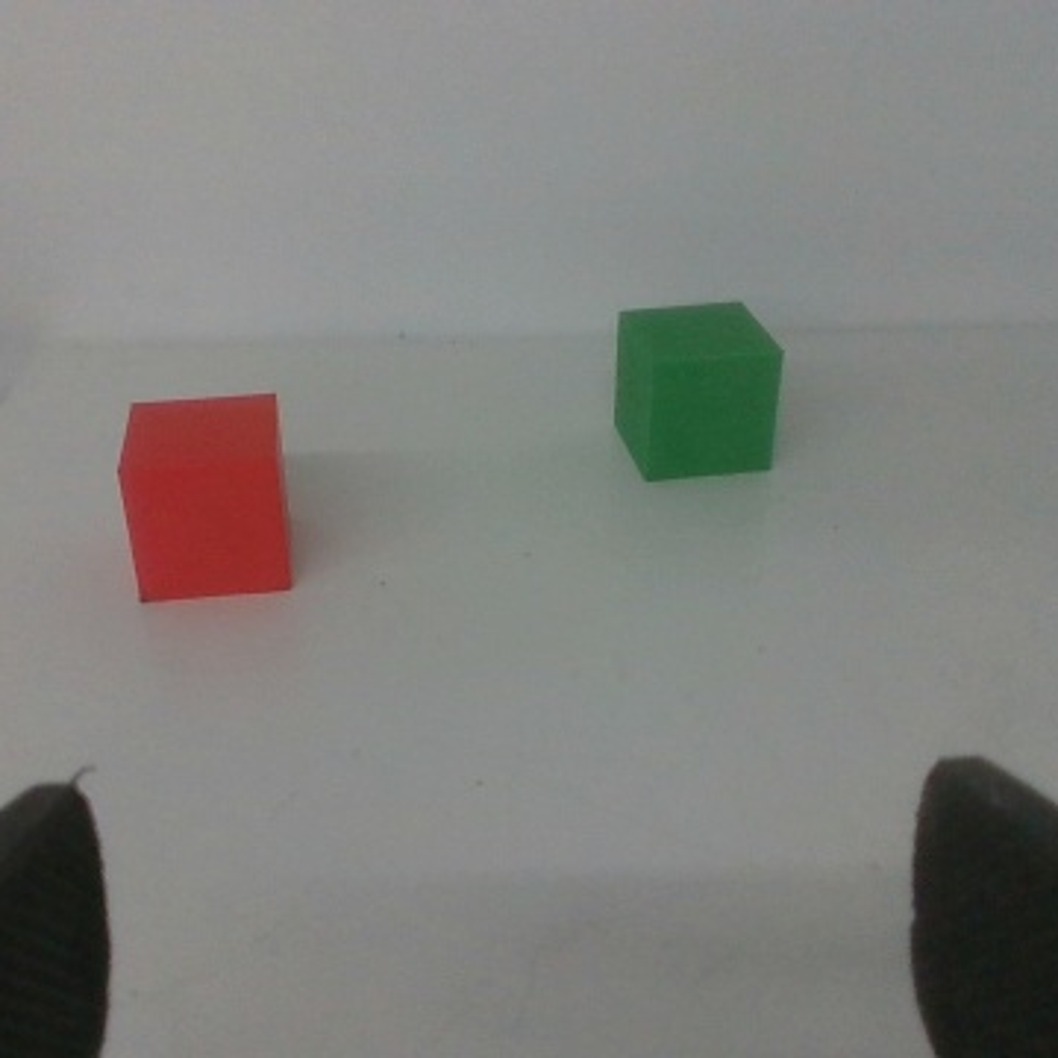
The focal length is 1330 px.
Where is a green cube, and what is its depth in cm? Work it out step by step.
Location: (695, 351)
Opposite edges: (697, 307), (697, 474)
Size in pixels = 474 - 307 = 167 px
Actual size ≈ 6.9 cm
Depth = focal length * actual size / size in pixels = 1330 * 6.9 / 167 = 55.0 cm
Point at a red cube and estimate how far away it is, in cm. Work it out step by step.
Location: (201, 459)
Opposite edges: (195, 401), (211, 595)
Size in pixels = sqrt((211 - 195)^2 + (595 - 401)^2) = 195 px
Actual size ≈ 6.8 cm
Depth = focal length * actual size / size in pixels = 1330 * 6.8 / 195 = 46.4 cm
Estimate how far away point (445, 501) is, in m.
0.51
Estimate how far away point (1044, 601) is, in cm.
44.4
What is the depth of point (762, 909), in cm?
32.8
